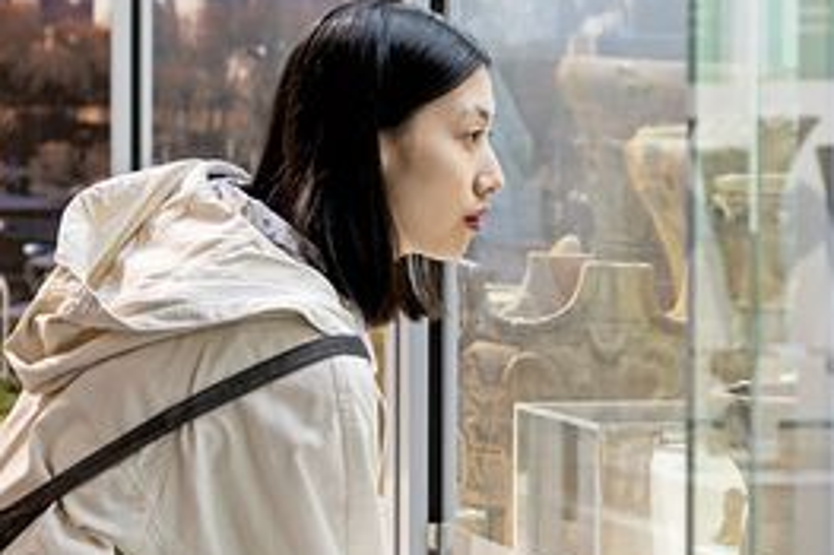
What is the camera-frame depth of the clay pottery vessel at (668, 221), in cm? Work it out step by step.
Opposite edges: (666, 124), (676, 321)
True size across the view ~ 17.5 cm
Apparent size = sqrt((676 - 666)**2 + (321 - 124)**2) = 197 px
Focal length ~ 3010 px
Depth = focal length * true size / apparent size = 3010 * 17.5 / 197 = 267.4 cm
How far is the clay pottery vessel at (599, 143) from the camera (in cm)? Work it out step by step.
Opposite edges: (624, 56), (624, 259)
True size across the view ~ 18.7 cm
Apparent size = 259 - 56 = 203 px
Depth = focal length * true size / apparent size = 3010 * 18.7 / 203 = 277.3 cm
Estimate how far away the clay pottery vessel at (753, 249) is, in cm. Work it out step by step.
Opposite edges: (748, 172), (748, 309)
True size across the view ~ 6.9 cm
Apparent size = 309 - 172 = 137 px
Depth = focal length * true size / apparent size = 3010 * 6.9 / 137 = 151.6 cm
